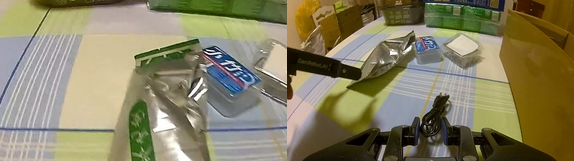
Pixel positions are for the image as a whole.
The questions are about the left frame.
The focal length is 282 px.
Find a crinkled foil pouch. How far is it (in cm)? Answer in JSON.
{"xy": [163, 136], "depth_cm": 20.4}
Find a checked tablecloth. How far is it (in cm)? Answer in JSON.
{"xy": [16, 121], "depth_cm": 24.8}
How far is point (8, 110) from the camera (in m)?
0.256
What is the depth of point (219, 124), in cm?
27.8
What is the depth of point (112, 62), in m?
0.327
